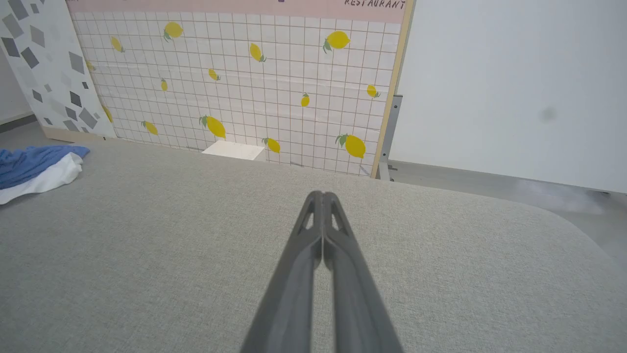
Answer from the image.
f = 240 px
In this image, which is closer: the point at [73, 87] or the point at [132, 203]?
The point at [132, 203]
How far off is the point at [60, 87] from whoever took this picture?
Approx. 107.5 cm
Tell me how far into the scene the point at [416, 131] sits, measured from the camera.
Approx. 103.4 cm
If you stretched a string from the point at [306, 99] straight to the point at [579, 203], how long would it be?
Approx. 128.9 cm
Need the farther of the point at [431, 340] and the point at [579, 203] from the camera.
The point at [579, 203]
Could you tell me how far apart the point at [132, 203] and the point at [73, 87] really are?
Approx. 120.3 cm
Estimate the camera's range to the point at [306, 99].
Approx. 87.8 cm
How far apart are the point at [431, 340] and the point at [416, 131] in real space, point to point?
Approx. 94.7 cm
